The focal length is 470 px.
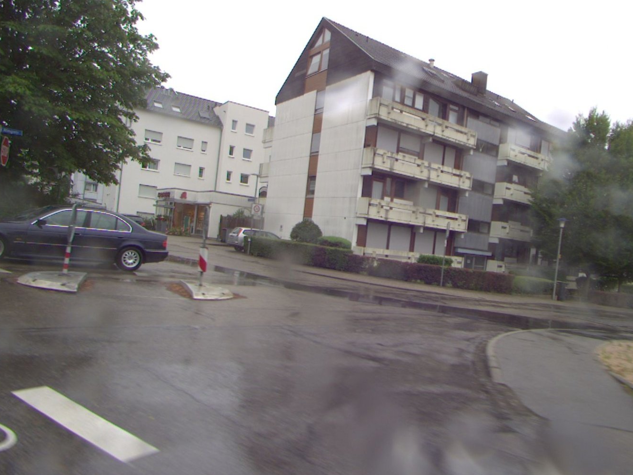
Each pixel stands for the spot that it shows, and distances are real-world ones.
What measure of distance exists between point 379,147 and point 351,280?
10.2 metres

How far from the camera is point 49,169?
70.1 feet

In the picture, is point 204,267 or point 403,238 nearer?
point 204,267

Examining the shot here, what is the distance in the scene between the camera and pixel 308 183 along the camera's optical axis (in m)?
31.9

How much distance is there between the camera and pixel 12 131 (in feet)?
60.5

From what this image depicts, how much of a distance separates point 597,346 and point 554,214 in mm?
21769

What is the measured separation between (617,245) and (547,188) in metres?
6.15

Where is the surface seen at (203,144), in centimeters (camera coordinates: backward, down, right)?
(-5604, -1030, -1282)

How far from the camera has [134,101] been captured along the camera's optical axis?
20.5 m

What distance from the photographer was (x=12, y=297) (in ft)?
24.6

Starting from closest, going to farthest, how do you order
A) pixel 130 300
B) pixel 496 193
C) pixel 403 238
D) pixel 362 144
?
pixel 130 300 < pixel 362 144 < pixel 403 238 < pixel 496 193

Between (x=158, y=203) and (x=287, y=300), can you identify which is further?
(x=158, y=203)

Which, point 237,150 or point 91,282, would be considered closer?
point 91,282

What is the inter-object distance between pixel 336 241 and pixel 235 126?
118ft

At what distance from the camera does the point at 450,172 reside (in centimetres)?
2923

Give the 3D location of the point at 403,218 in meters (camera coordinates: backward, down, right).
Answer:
(-27.44, -1.05, 5.16)

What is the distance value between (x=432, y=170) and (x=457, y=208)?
3.33 meters

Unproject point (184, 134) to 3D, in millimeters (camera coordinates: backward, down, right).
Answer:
(-54826, -11122, -14583)

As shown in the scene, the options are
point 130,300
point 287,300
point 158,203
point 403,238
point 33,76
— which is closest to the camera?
point 130,300

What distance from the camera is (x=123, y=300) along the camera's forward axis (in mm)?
8365

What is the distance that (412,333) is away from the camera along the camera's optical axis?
855 cm

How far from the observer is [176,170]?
54.8 meters

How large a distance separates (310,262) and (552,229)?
15.9 m
